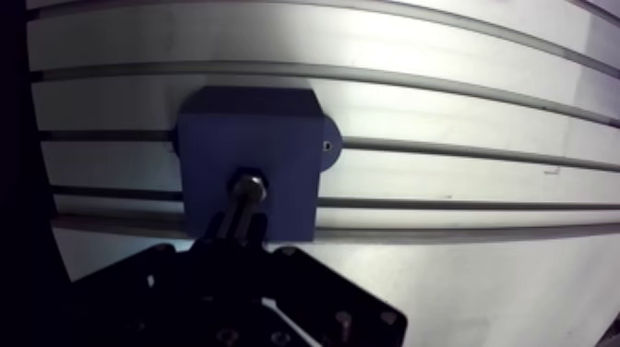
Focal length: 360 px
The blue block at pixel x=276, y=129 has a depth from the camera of 17 centimeters.
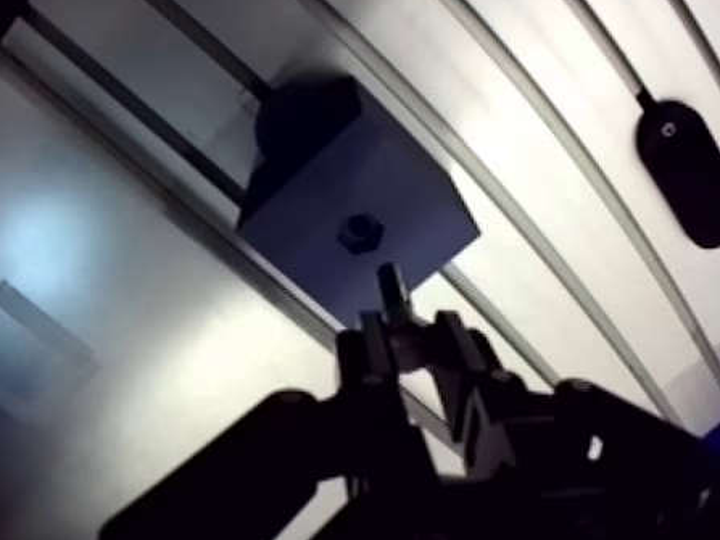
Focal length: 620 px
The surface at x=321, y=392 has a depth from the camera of 38 centimeters.
